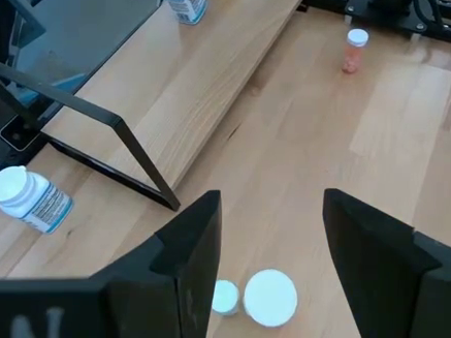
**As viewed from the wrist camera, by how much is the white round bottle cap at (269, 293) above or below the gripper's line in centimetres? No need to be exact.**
down 16 centimeters

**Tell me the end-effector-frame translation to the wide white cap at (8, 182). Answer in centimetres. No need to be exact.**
left 25 centimeters, down 10 centimeters, forward 21 centimeters

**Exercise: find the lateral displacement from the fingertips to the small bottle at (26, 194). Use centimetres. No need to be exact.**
left 24 centimeters

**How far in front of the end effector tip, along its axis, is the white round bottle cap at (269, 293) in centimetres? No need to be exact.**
13 centimeters

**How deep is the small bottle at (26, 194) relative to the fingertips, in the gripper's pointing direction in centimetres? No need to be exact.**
21 centimeters

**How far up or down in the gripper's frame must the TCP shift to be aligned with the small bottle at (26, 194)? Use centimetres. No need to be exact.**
down 11 centimeters

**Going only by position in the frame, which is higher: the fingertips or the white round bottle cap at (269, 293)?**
the fingertips

